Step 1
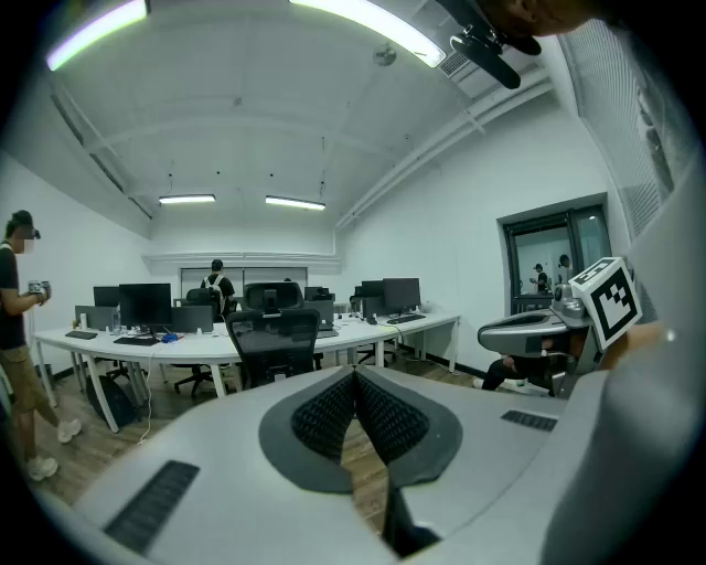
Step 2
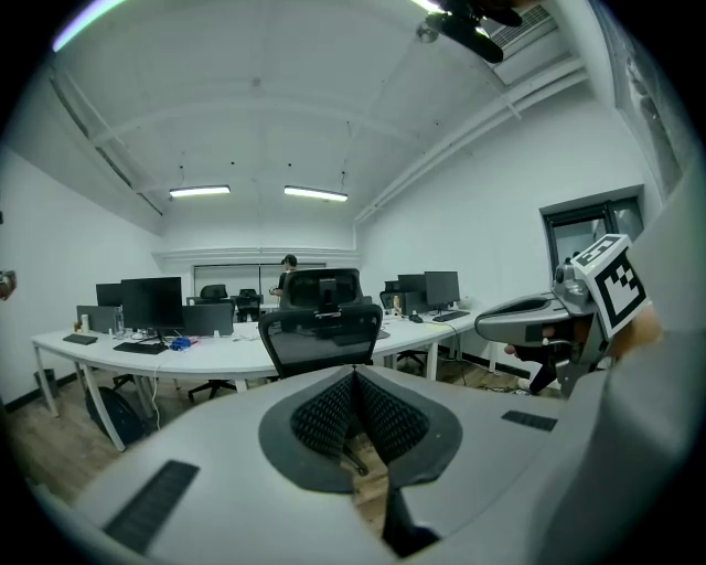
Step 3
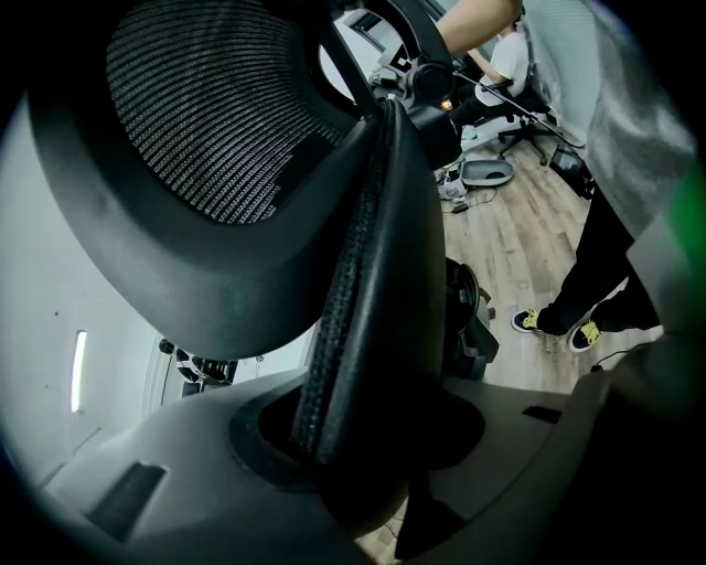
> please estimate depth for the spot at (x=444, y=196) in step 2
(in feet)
7.4 feet
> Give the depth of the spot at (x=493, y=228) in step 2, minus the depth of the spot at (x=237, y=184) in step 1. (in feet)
-4.3 feet
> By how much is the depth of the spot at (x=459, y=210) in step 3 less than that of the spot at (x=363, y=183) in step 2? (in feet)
7.9 feet
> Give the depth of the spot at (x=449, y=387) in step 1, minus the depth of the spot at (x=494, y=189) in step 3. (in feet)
-3.0 feet
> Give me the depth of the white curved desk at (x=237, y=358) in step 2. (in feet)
2.4 feet
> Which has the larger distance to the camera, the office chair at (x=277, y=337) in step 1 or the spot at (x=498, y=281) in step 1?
The spot at (x=498, y=281) in step 1
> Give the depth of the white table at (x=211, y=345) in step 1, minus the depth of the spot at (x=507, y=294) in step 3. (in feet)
0.7 feet
